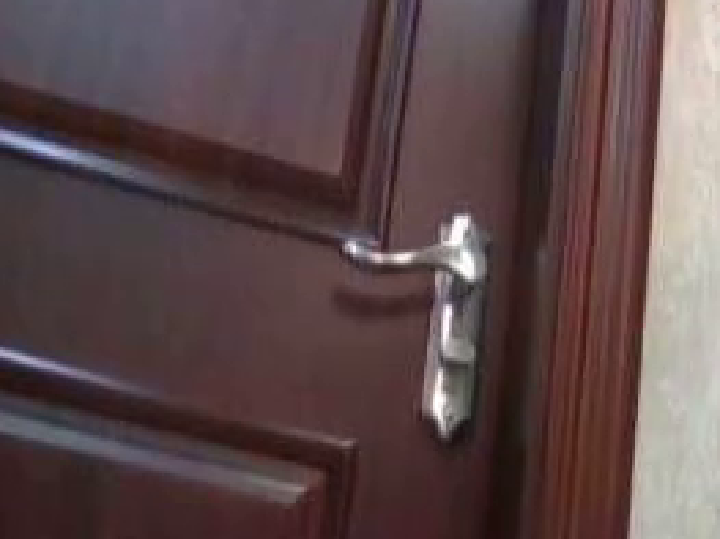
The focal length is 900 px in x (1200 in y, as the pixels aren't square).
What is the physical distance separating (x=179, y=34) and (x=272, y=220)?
0.154 m

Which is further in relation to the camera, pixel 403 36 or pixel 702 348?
pixel 403 36

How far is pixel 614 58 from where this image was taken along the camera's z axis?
70.8 centimetres

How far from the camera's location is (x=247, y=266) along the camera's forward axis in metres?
0.762

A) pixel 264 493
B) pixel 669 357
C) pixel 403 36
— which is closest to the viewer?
pixel 669 357

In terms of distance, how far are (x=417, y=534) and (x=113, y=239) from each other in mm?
315

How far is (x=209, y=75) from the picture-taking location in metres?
0.795

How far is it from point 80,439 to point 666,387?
1.516 feet

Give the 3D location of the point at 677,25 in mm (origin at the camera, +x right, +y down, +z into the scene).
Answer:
(269, -154, 740)

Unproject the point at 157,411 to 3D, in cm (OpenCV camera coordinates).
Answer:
(-16.4, 8.7, 72.7)

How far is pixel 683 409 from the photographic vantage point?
0.665 meters

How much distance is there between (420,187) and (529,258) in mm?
118

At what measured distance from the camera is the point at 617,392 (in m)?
0.641

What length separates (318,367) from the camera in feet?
2.459

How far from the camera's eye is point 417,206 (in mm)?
790

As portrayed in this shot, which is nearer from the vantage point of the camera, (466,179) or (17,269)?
(17,269)

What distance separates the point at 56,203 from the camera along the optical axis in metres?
0.755

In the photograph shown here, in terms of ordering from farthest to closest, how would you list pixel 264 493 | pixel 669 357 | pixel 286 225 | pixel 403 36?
1. pixel 403 36
2. pixel 286 225
3. pixel 264 493
4. pixel 669 357

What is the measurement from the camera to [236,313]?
752mm

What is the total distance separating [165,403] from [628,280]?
0.375m

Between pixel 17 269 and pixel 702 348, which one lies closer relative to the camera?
pixel 702 348

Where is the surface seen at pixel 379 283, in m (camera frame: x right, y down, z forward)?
(0.018, 0.009, 0.771)

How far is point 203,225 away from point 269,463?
163mm
